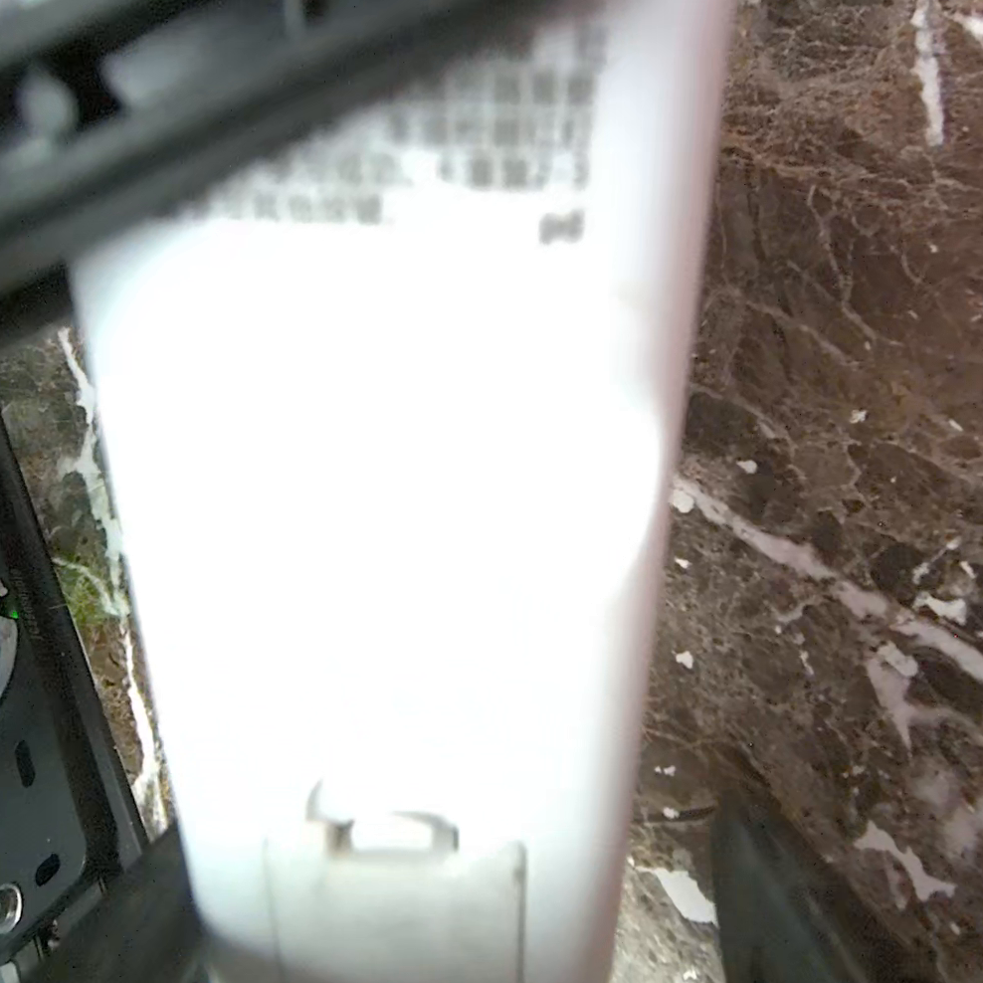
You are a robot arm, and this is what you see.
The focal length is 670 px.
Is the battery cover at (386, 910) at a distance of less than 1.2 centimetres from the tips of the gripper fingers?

no

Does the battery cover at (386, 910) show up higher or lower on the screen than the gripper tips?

lower

